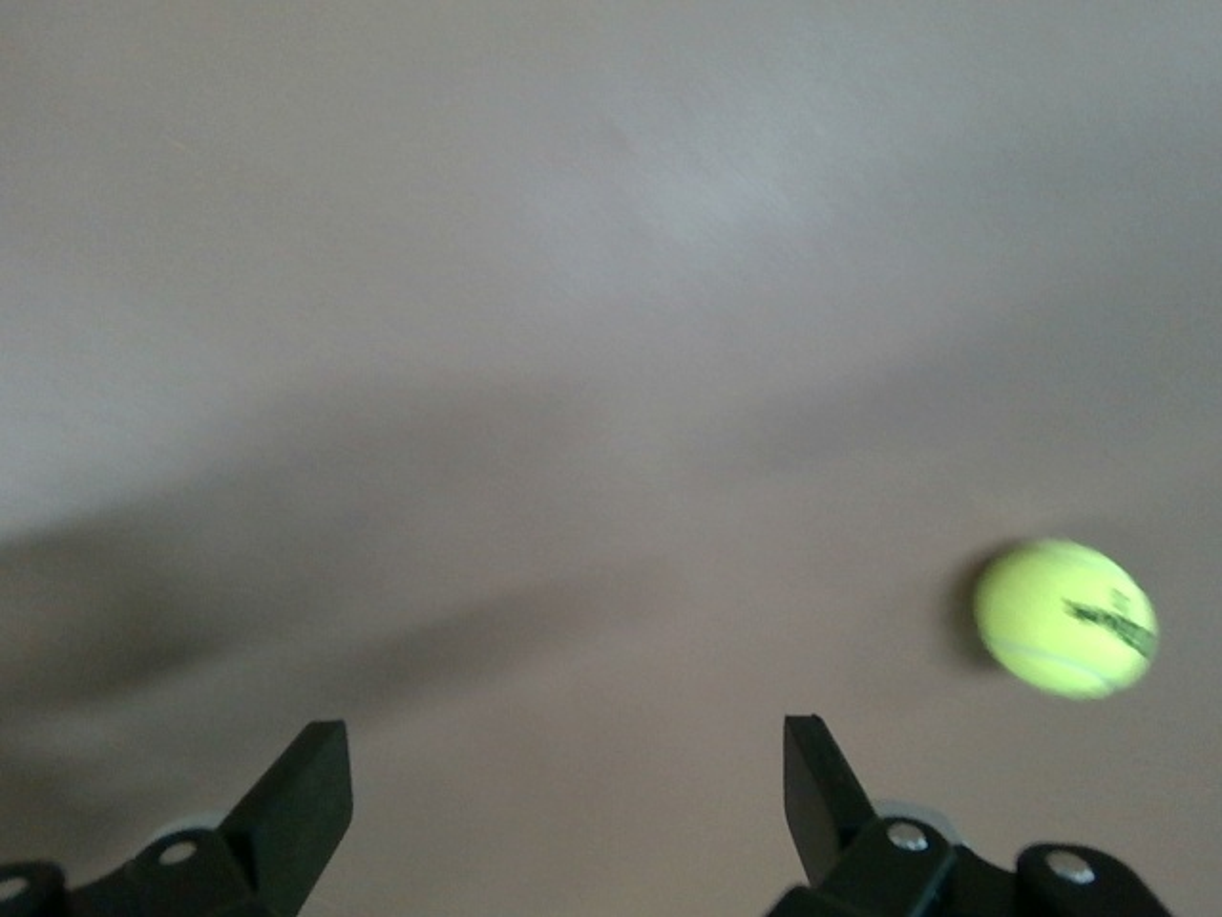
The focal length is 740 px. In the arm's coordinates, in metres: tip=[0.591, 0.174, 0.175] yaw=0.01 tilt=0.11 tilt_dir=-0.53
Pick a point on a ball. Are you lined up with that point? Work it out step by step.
Ball: at (1066, 621)
Where the gripper would land: (551, 526)
Gap right in the picture ≈ 0.221 m
Gap up in the picture ≈ -0.040 m
Picture right, in the arm's axes = (cos(yaw), sin(yaw)) = (cos(0.01), sin(0.01)) = (1.000, 0.010)
Picture up, in the arm's axes = (-sin(yaw), cos(yaw)) = (-0.010, 1.000)
Move = gap right × picture right + gap up × picture up = 0.221 × (1.000, 0.010) + (-0.040) × (-0.010, 1.000) = (0.221, -0.038) m
Goal = tip + move = (0.591, 0.174) + (0.221, -0.038) = (0.812, 0.136) m
Distance to move = √(0.221² + (-0.038)²) = 0.224 m
Lined up (within 0.02 m)? 0.224 ≥ 0.02, so no
